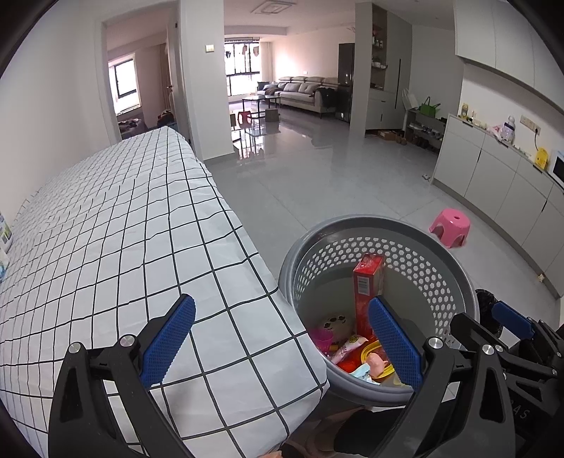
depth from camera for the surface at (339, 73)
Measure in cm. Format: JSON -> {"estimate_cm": 337.4}
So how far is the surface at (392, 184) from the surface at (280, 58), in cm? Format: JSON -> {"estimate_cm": 577.4}
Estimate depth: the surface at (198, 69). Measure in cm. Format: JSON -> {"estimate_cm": 150.1}
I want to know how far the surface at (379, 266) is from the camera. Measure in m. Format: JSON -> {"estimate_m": 0.316}
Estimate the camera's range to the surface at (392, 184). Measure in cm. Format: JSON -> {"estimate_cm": 188.5}
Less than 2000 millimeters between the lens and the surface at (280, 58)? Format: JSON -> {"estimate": false}
